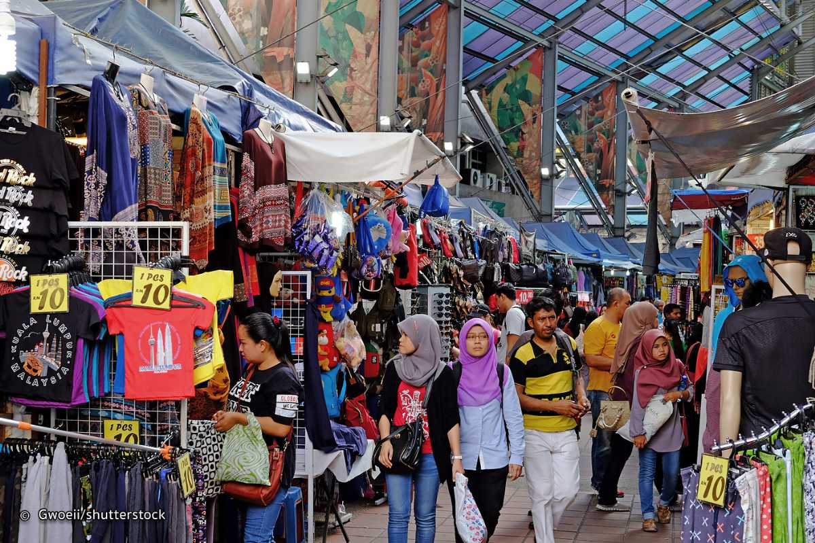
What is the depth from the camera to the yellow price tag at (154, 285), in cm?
360.9
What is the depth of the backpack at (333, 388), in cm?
613.7
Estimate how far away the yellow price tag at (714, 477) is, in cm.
328.1
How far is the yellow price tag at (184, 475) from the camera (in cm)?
358.0
